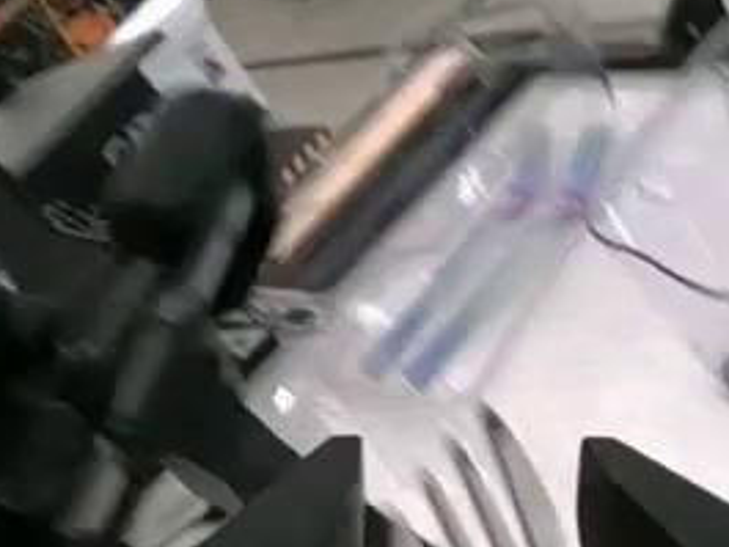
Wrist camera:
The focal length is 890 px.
(1) does the spot at pixel (x=612, y=452) exceed 6 cm in distance from the camera
Solution: yes
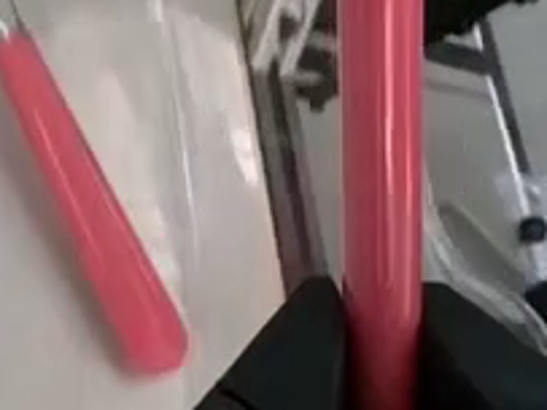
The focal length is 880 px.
(2) does the spot at pixel (x=470, y=314) exceed 4.3 cm in distance from the camera
Solution: yes
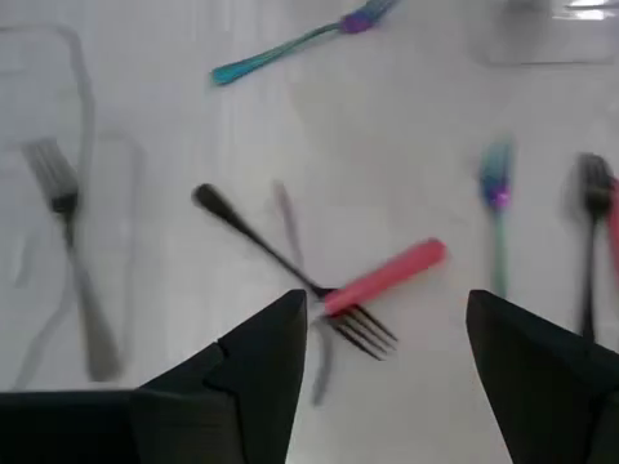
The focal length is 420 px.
(3) does the spot at pixel (x=190, y=183) exceed 84 cm in distance from the camera
Solution: no
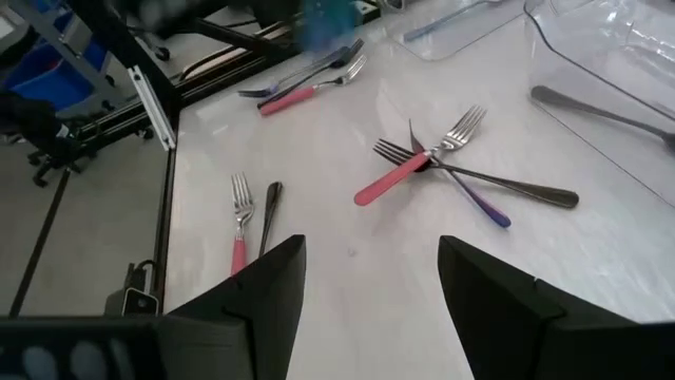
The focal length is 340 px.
(4) does the spot at pixel (x=85, y=279) exceed 130 cm in distance from the camera
Solution: yes
